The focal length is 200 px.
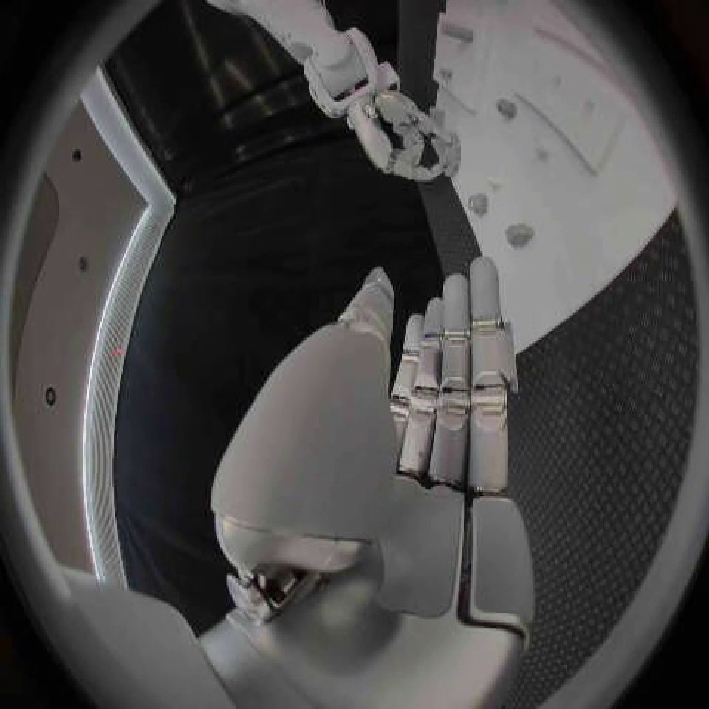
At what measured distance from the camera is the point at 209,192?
3.891 feet

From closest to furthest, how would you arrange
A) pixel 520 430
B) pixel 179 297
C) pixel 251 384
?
pixel 520 430
pixel 251 384
pixel 179 297

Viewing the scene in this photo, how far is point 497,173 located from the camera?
15.6 cm

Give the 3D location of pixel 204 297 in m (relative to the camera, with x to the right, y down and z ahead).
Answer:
(-0.775, -0.232, 0.837)

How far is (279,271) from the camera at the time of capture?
82.3cm

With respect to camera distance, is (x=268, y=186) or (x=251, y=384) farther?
(x=268, y=186)

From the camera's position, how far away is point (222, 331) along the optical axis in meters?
0.760

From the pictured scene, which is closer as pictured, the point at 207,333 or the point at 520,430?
the point at 520,430

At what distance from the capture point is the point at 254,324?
0.753 meters

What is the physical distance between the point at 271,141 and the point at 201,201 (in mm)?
682

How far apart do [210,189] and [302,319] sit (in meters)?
1.494

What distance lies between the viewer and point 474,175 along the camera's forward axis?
200 mm

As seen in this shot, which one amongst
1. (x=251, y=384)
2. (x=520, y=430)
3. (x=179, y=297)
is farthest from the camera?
(x=179, y=297)

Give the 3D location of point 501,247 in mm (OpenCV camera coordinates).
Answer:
(167, -100, 187)

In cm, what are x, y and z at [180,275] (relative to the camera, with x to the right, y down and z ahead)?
(-109.1, -39.3, 92.9)

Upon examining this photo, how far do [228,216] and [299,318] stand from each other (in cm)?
90.8

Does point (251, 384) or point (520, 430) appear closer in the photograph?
point (520, 430)

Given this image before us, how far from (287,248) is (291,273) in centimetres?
13.7

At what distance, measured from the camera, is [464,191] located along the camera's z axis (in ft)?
0.785

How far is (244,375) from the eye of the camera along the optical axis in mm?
688

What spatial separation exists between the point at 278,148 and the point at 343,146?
54.8 centimetres

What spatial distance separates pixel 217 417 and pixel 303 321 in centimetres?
44.6

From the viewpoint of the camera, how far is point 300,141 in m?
1.123
